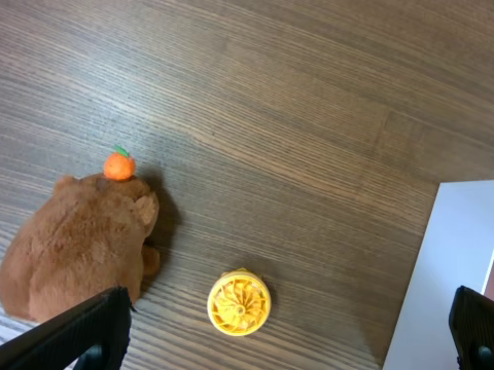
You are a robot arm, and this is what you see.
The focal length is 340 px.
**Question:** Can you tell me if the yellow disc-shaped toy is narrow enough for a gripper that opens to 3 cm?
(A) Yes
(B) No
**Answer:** B

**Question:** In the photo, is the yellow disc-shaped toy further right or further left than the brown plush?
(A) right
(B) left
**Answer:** A

